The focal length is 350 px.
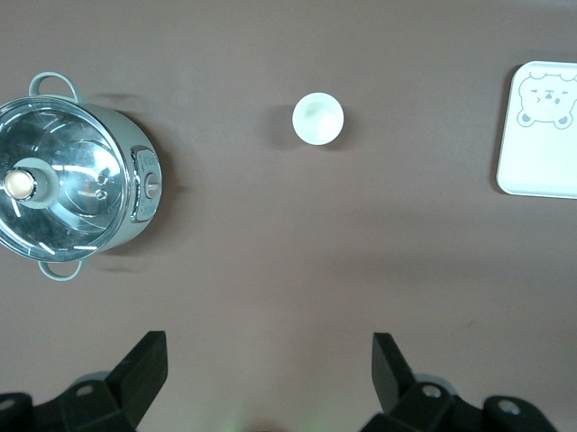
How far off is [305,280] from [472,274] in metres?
0.310

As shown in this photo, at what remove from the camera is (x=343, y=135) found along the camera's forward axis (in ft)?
2.002

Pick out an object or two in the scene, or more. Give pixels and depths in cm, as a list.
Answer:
- tray (540, 135): 59.4 cm

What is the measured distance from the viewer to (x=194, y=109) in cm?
61.2

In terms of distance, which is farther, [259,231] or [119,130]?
[259,231]

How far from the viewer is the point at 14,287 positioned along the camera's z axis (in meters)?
0.676

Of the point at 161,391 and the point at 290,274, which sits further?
the point at 161,391

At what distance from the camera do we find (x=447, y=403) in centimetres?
10.1

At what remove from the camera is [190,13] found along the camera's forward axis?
1.926 feet

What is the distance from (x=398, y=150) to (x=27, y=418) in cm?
60.2

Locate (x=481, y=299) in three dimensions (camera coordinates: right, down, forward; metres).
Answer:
(0.356, 0.149, 0.648)

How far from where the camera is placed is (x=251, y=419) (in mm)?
703

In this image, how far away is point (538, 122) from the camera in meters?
0.591

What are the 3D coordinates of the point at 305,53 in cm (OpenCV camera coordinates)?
(2.3, -28.3, 59.1)

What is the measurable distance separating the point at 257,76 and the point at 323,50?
12.0 centimetres

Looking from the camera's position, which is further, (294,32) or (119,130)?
(294,32)

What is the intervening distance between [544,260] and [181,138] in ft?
2.274

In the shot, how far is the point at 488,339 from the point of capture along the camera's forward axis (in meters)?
0.660
